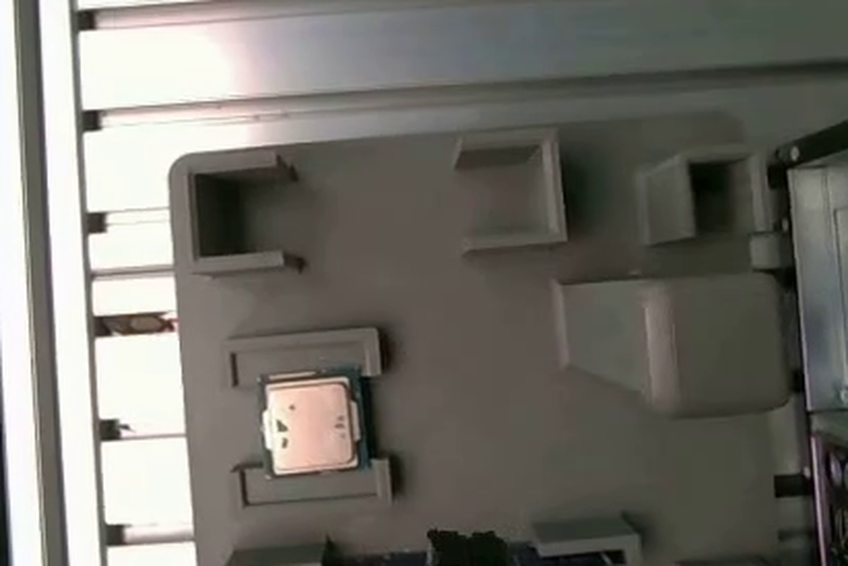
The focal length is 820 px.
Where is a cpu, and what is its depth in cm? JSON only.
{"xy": [310, 422], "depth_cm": 29.2}
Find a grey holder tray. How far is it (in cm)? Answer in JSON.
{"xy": [576, 449], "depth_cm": 30.6}
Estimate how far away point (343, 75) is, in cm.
31.8
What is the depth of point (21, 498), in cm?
30.9
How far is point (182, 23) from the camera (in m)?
0.319
